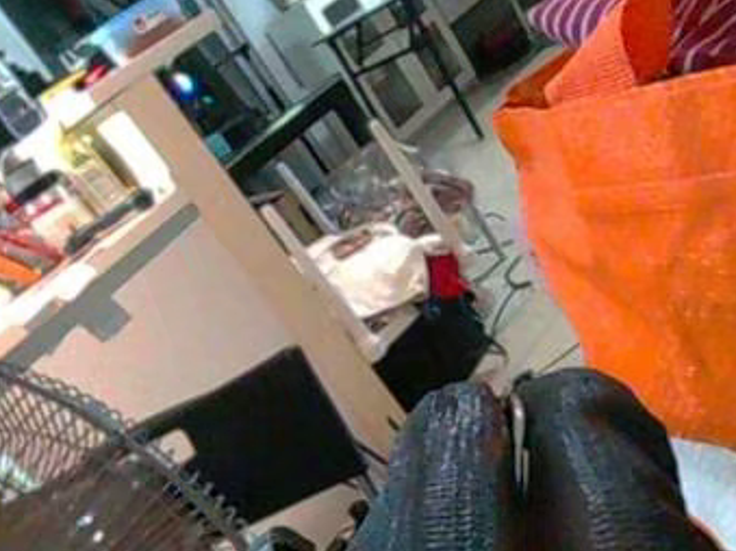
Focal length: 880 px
Query: checking depth order, the spot at [713, 309] or the spot at [637, 547] nearer the camera? Reply in plain English.
Result: Going with the spot at [637, 547].
Query: The spot at [595, 259] and the spot at [667, 547]: which of them is farther from the lens? Reply in plain English.
Result: The spot at [595, 259] is the more distant one.
Query: Tell me the distance from the camera to the spot at [443, 445]. In centimetres, please. Reply in plain English.
Result: Depth: 7.7 cm.
Query: Could you estimate how far the spot at [74, 458] is from the camera, in centimetres? Reply in plain English.
Result: It's roughly 47.8 cm from the lens.
Query: I'm checking: the spot at [574, 202] further than 47 cm from the camera?
Result: no
Query: What is the distance between the spot at [637, 547] and the spot at [443, 445], measured point to point, in centimetres? Reply in plain English.
Result: I'd say 2.0 cm.
